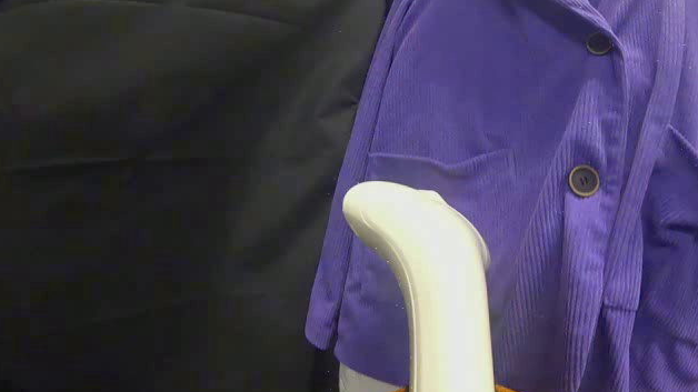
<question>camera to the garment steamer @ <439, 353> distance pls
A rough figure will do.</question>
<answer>That's 11 cm.</answer>
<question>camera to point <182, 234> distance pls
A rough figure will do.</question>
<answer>That's 72 cm.</answer>
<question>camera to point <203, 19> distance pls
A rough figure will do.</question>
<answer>That's 64 cm.</answer>
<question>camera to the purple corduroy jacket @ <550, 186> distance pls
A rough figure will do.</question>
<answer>That's 21 cm.</answer>
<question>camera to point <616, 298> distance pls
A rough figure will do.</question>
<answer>That's 17 cm.</answer>
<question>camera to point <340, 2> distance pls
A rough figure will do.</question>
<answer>That's 87 cm.</answer>
